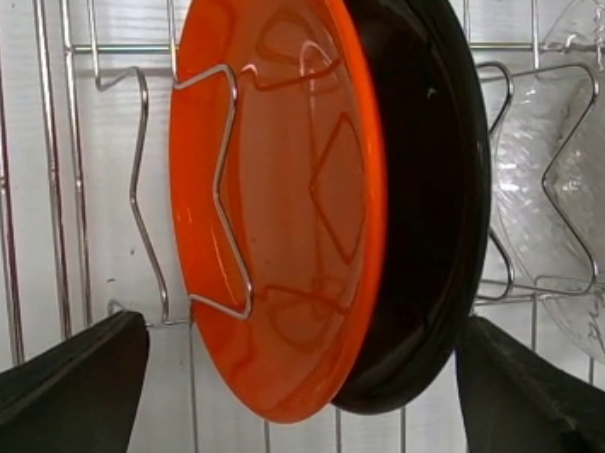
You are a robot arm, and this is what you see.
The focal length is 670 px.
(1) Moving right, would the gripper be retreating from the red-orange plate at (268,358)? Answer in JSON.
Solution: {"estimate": true}
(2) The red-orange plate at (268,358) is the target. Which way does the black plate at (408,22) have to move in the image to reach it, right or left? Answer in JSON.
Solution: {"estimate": "left"}
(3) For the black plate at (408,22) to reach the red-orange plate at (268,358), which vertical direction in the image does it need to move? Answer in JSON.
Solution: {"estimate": "down"}
